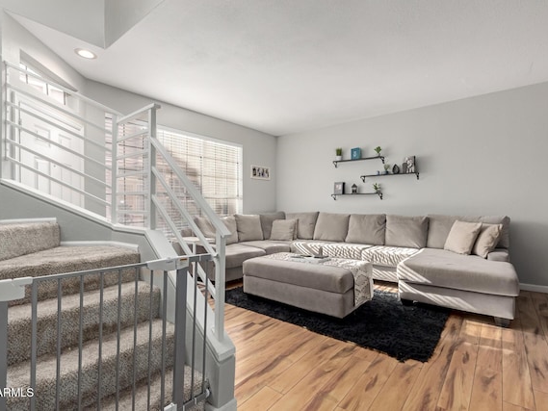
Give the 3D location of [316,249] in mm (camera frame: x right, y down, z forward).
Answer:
(652, 682, 4497)

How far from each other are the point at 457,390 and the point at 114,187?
275cm

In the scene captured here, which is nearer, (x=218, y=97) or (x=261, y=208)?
(x=218, y=97)

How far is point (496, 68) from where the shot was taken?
127 inches

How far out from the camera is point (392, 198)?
15.7ft

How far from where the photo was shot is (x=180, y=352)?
1289mm

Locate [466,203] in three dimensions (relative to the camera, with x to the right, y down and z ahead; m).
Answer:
(2.73, -0.03, 4.14)

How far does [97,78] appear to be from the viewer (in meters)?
3.43

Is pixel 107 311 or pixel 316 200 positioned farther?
pixel 316 200

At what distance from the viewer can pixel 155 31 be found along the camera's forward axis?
2.53 metres

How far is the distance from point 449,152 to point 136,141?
445 centimetres

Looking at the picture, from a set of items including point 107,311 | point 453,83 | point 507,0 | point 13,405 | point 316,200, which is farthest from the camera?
point 316,200

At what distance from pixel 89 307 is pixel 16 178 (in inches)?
68.9

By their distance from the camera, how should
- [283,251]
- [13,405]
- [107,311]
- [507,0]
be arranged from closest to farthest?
[13,405] < [107,311] < [507,0] < [283,251]

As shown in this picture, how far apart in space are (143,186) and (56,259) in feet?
7.90

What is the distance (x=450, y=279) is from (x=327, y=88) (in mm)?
2592

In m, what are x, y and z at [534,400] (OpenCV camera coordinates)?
(1.47, 1.11, 1.66)

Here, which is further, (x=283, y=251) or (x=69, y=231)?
(x=283, y=251)

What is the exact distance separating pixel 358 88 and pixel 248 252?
2604 millimetres

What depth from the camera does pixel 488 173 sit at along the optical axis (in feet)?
13.1

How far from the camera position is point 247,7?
2234mm

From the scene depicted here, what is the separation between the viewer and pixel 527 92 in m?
3.70

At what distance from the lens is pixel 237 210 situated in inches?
217
